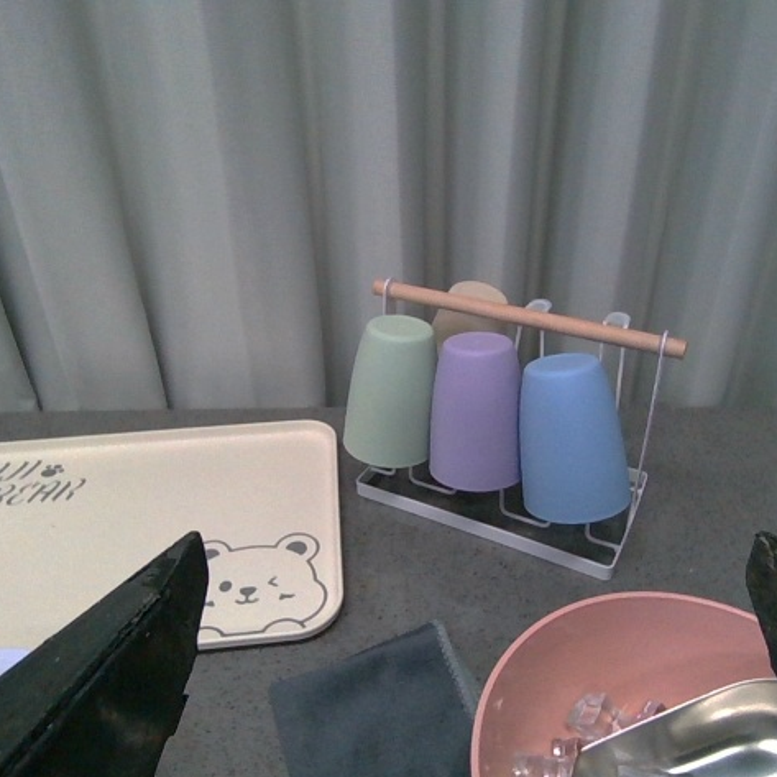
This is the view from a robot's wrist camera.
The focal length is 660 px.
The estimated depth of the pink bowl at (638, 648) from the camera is thirty-five centimetres.
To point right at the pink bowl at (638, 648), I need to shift eleven centimetres right and twenty-two centimetres down.
